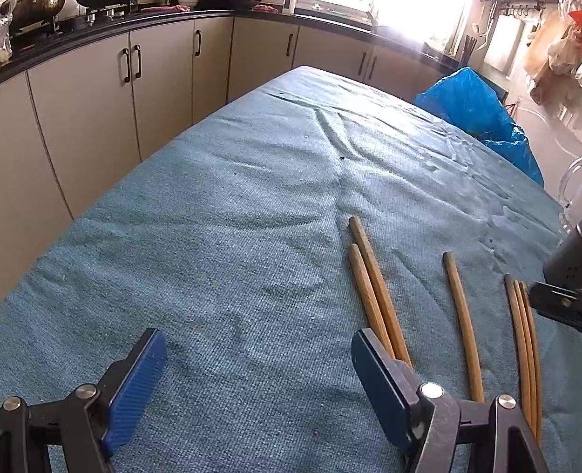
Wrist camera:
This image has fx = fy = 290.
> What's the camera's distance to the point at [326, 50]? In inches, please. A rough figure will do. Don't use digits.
Forty-seven inches
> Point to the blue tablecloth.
[214, 233]
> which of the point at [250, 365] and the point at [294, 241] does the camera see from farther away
The point at [294, 241]
